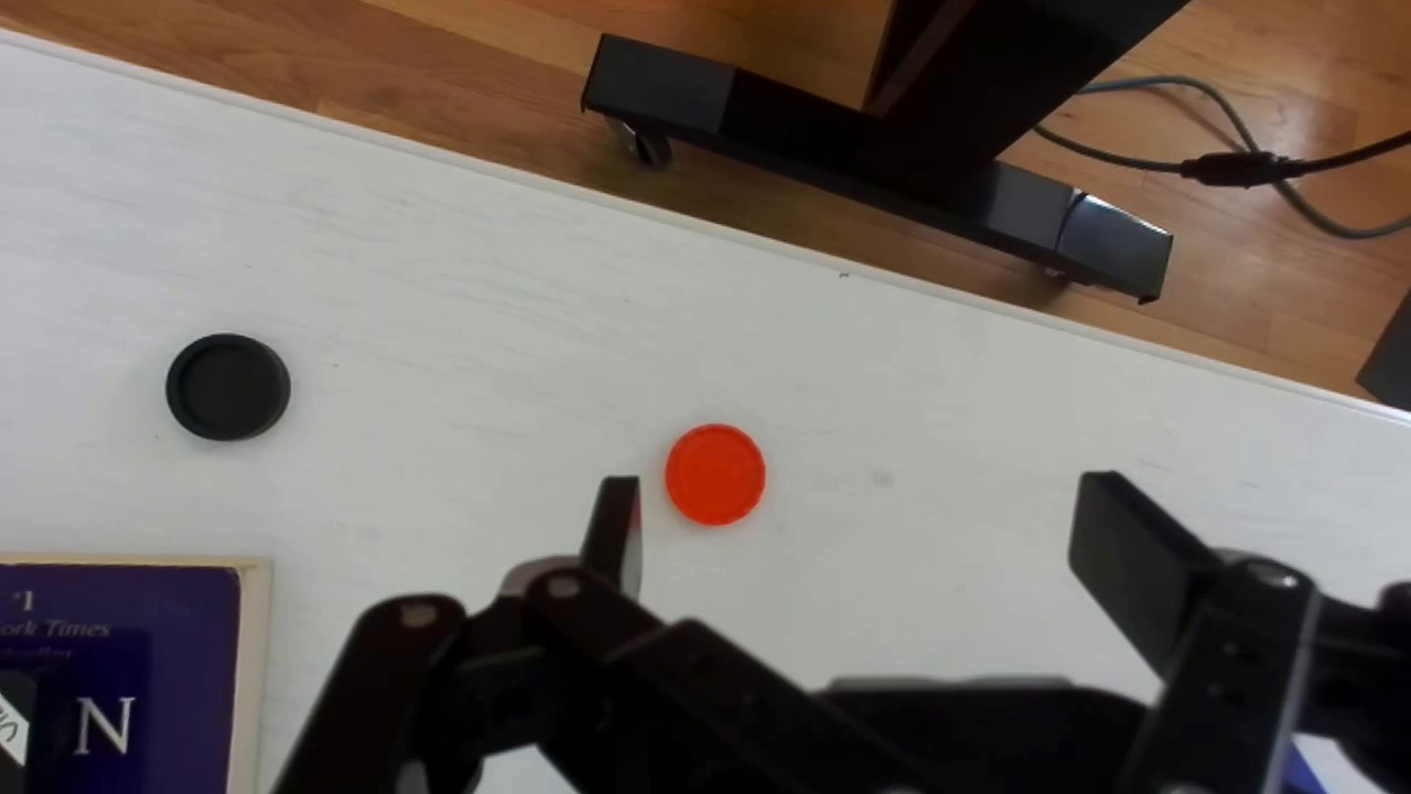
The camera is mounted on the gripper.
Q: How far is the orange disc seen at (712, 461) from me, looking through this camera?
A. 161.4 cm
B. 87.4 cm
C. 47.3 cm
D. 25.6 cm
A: D.
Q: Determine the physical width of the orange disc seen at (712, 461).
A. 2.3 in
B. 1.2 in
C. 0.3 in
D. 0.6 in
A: B.
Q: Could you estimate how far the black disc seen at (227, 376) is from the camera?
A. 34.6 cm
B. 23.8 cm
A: B.
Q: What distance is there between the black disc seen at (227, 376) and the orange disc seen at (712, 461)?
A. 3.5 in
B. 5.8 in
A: B.
